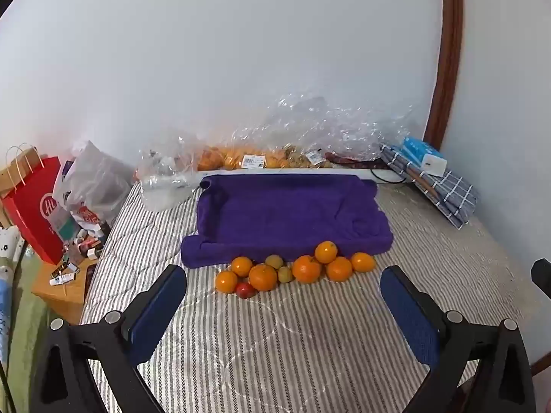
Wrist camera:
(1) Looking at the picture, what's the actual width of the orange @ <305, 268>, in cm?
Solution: 4.3
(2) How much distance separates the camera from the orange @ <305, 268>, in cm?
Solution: 32.4
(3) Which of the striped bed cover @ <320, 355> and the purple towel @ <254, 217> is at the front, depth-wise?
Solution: striped bed cover
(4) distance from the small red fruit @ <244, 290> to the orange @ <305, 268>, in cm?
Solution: 9.3
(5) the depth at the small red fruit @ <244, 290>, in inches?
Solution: 12.1
